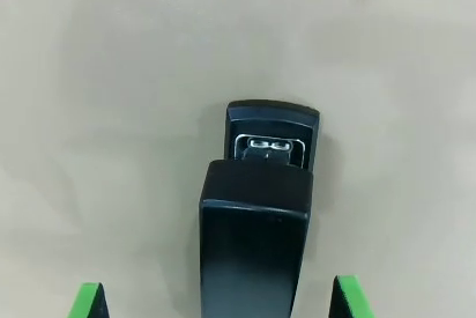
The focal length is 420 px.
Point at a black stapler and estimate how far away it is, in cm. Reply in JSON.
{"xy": [255, 270], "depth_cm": 11.0}
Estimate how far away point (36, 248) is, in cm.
19.4
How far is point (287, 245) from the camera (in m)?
0.103
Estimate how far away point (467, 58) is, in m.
0.125
